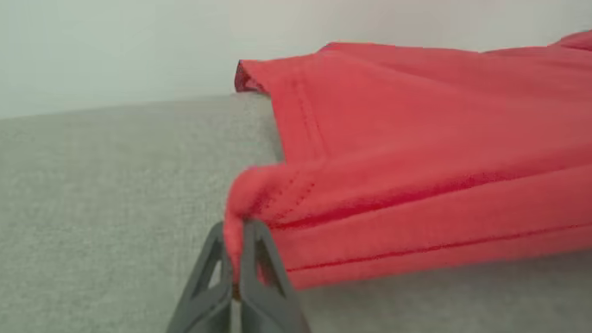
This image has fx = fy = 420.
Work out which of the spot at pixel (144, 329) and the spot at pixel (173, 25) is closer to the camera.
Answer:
spot at pixel (144, 329)
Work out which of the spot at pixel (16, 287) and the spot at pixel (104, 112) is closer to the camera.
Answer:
spot at pixel (16, 287)
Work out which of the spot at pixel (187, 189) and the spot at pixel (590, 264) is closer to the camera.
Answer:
spot at pixel (590, 264)
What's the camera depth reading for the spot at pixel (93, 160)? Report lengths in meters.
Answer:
0.195
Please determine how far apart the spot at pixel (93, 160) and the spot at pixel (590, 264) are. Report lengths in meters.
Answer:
0.202
